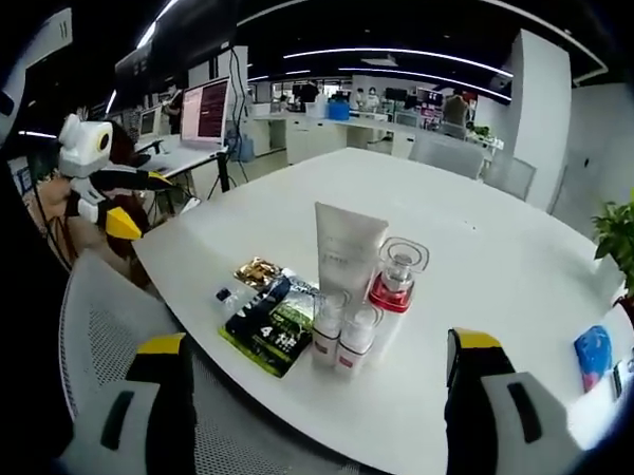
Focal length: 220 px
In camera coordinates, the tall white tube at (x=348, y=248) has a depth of 0.18 m.
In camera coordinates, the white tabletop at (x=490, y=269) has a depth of 0.37 m.
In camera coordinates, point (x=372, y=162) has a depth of 0.95 m.
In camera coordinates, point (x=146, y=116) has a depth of 1.04 m.
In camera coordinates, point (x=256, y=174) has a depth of 2.92 m.
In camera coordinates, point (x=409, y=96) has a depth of 4.00 m.
